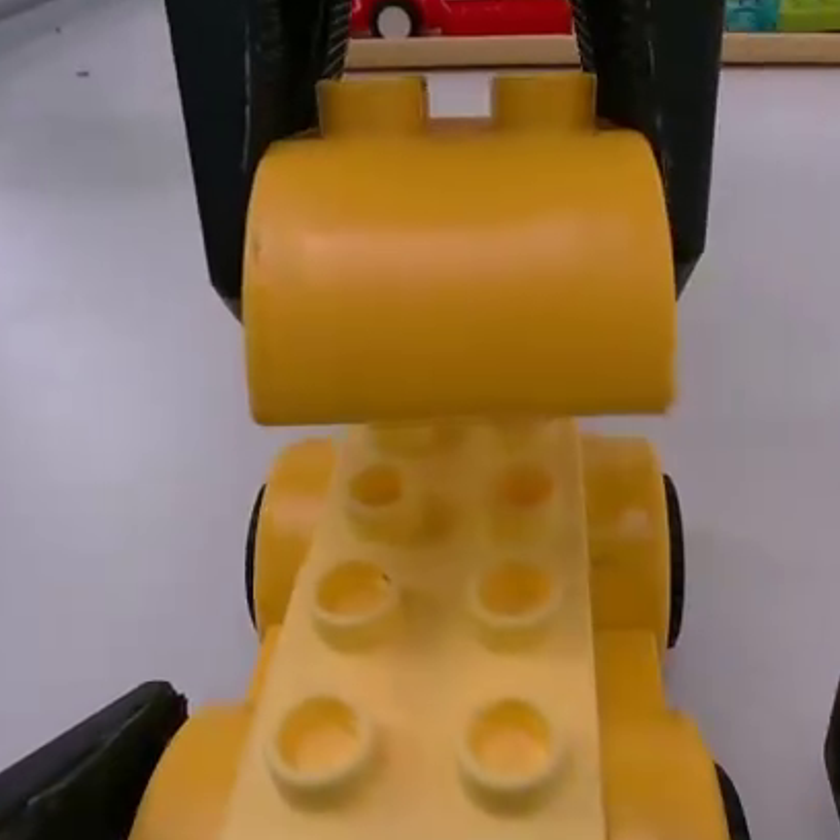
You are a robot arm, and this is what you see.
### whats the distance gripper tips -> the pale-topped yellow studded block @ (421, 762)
3.3 cm

